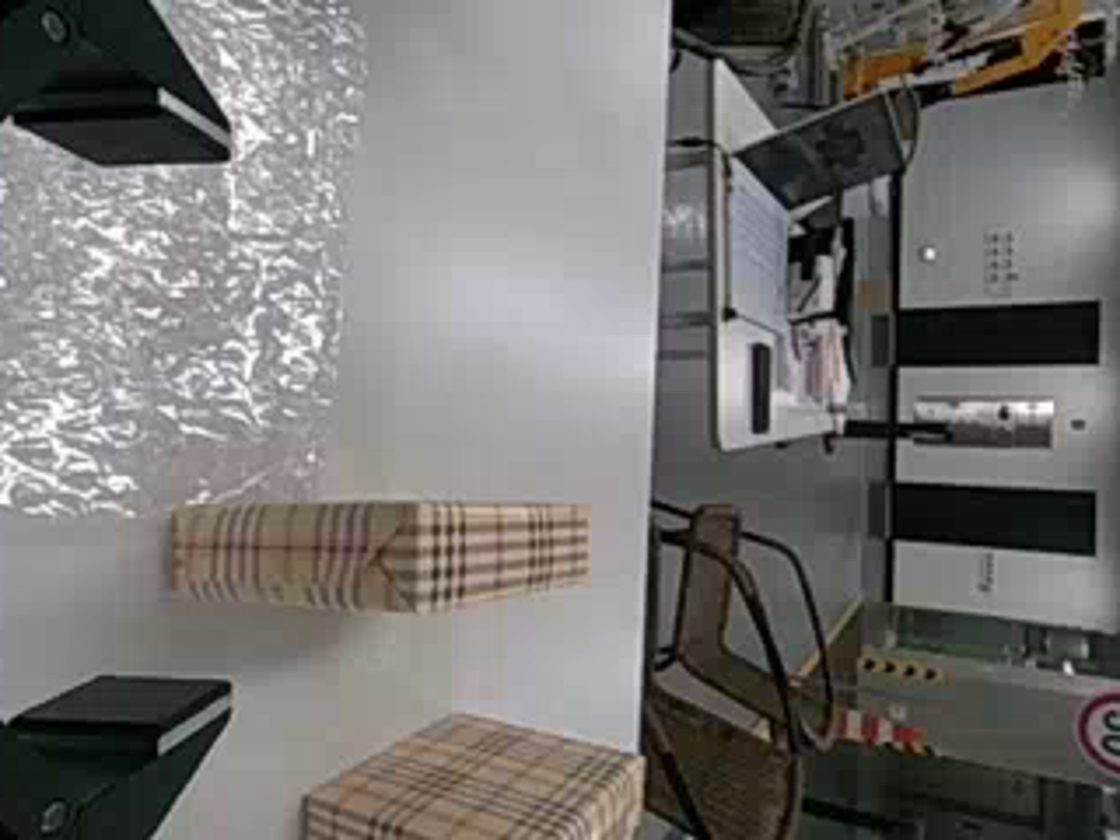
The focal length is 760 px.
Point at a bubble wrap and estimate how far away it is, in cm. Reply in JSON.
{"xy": [148, 278], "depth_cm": 25.0}
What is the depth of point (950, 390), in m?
9.28
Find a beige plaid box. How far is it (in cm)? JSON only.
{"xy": [481, 778], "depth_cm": 31.8}
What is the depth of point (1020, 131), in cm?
836.5
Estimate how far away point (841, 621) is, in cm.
733.6
